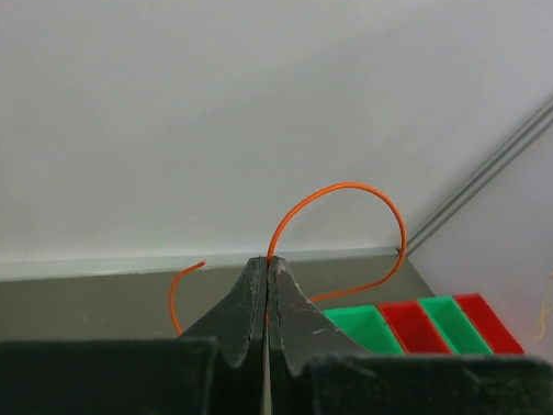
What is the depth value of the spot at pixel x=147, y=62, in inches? 15.8 in.
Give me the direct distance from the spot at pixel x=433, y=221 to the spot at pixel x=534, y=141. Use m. 0.267 m.
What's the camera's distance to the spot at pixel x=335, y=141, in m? 0.633 m.
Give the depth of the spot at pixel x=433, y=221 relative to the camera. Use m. 1.021 m.
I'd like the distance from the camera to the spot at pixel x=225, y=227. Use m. 0.670 m.
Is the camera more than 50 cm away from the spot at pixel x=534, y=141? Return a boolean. True
